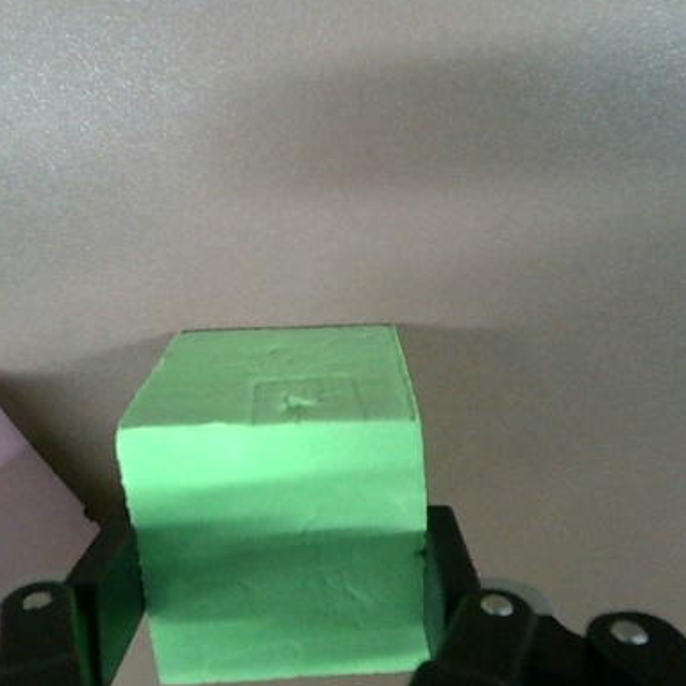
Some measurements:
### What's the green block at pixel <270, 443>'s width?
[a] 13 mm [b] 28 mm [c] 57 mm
[c]

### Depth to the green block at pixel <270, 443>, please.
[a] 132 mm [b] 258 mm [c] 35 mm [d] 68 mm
[a]

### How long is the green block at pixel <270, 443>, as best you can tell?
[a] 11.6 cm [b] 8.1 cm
[b]

